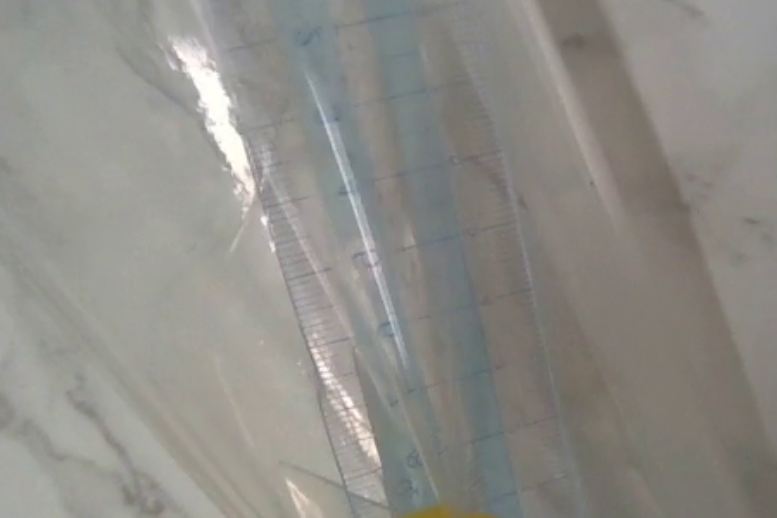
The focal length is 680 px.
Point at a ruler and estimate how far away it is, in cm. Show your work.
Location: (368, 133)
Edges: (263, 211), (501, 161)
Size in pixels = √((501 − 263)² + (211 − 161)²) = 243 px
Real size ≈ 4.4 cm
Distance from the camera = focal length × real size / size in pixels = 680 × 4.4 / 243 = 12.3 cm
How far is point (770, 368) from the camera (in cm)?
11.3
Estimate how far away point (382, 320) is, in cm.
12.2
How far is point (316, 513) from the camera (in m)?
0.131
